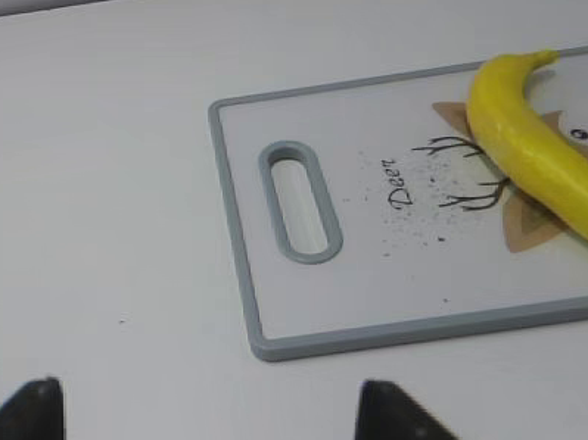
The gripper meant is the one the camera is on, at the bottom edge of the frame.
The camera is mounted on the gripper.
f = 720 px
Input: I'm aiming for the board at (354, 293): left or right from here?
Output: right
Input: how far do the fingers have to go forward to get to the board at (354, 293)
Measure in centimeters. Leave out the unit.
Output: 28.1
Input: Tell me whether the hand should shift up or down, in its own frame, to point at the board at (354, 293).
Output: down
